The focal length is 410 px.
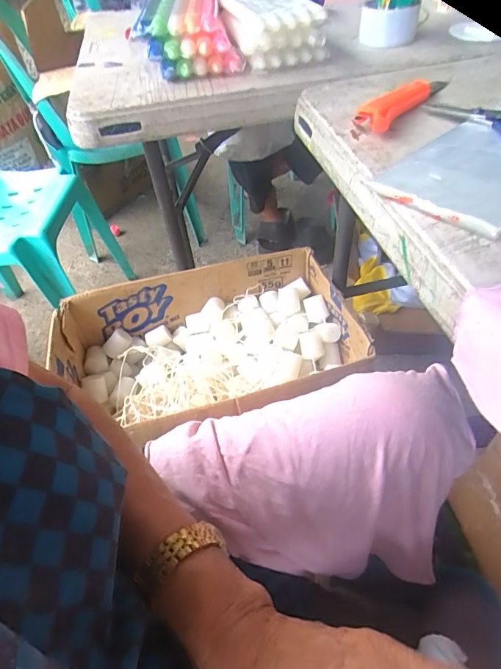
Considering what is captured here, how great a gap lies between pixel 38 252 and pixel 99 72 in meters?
0.47

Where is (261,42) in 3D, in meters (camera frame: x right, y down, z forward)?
(0.016, -0.420, 0.587)

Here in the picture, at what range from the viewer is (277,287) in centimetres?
76.1

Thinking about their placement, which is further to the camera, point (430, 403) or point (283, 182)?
point (283, 182)

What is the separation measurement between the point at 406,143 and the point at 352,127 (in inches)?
2.66

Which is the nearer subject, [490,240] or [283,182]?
[490,240]

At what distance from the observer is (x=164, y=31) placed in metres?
0.59

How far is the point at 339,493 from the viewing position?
32.2cm

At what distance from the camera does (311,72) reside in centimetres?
58.4

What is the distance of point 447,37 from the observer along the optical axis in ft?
1.94

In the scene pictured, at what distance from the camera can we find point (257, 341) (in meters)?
0.71

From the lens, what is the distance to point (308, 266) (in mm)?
734

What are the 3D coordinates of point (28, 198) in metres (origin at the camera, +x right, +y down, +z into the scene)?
(-0.656, -0.400, 1.206)

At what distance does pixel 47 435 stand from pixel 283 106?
1.854 ft

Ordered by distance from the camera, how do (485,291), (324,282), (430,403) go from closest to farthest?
(485,291)
(430,403)
(324,282)

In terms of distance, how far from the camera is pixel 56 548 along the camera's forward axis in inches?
5.84

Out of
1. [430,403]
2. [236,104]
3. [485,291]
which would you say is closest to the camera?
[485,291]

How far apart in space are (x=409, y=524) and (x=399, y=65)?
567mm

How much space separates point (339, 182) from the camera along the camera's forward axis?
0.43 meters

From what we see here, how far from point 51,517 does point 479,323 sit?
25.3 centimetres

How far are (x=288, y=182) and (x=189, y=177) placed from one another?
87.5cm

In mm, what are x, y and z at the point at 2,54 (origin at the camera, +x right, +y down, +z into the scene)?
(-694, -784, 1143)

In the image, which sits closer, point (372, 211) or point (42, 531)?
point (42, 531)
